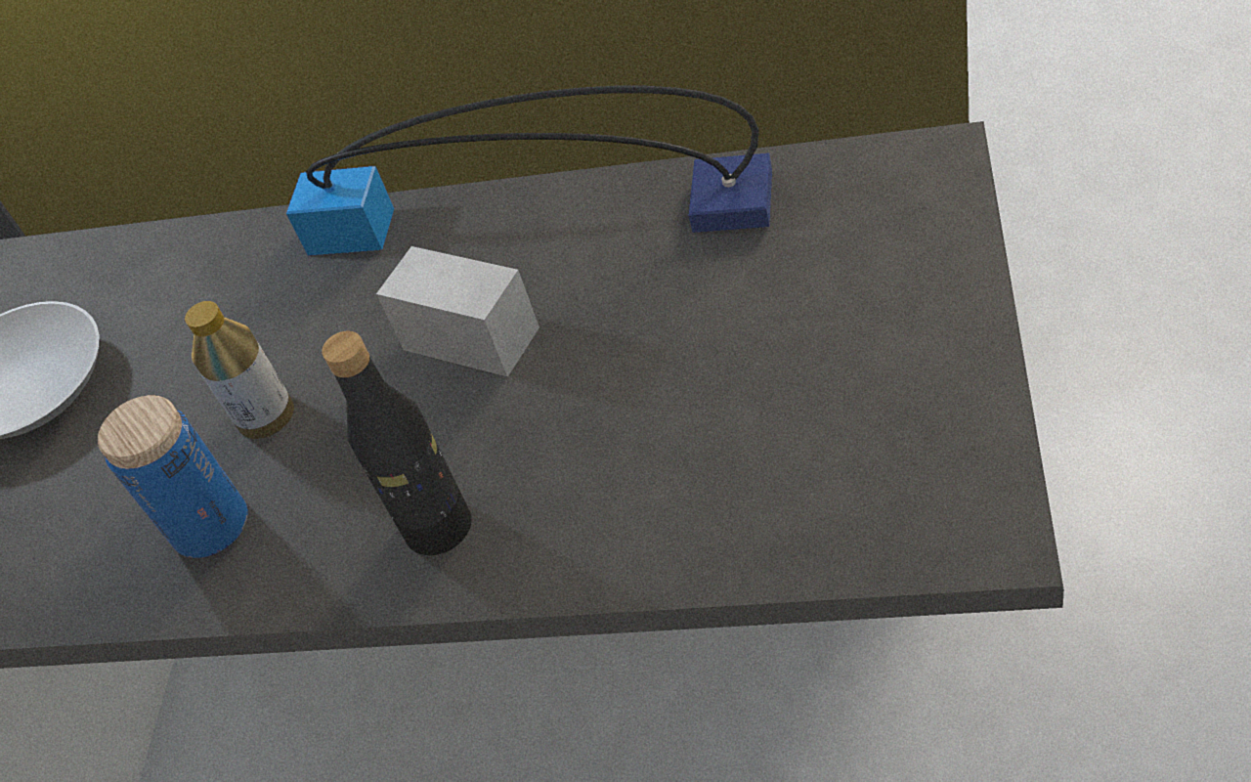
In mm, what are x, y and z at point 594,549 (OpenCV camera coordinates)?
(-25, 129, 1138)

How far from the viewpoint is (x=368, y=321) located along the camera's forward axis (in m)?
1.364

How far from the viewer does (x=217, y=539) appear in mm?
1198

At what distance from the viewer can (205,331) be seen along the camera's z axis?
3.944ft

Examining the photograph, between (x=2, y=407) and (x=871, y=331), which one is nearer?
(x=871, y=331)

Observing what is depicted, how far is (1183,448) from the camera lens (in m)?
2.077

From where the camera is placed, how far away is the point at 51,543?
1262 mm

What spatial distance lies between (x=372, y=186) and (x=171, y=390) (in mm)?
282

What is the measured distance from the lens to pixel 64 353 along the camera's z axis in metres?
1.415

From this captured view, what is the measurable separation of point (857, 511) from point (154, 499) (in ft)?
1.866

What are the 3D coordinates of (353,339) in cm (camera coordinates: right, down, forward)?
(-19.7, -3.7, 101.6)

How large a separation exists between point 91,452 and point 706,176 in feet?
2.107

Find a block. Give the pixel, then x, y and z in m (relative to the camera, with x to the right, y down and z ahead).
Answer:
[459, 310], at (-0.146, -0.071, 1.235)

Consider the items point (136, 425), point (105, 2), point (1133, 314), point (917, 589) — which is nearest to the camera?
point (917, 589)

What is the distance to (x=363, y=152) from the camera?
53.00 inches

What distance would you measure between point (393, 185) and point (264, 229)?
375mm

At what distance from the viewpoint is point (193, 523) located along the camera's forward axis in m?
1.174

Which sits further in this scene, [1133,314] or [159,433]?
[1133,314]
